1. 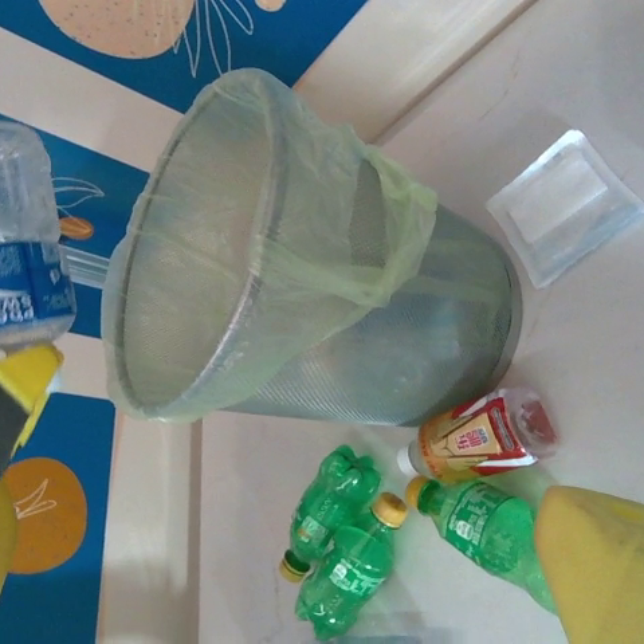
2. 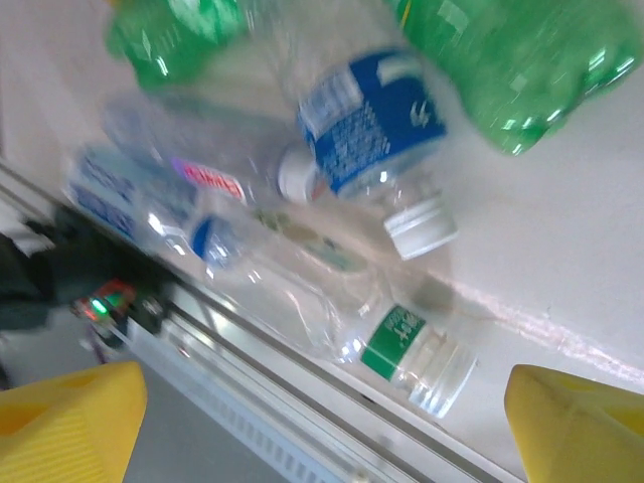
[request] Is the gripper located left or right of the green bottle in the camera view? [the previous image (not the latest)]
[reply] left
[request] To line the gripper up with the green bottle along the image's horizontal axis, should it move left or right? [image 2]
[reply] left
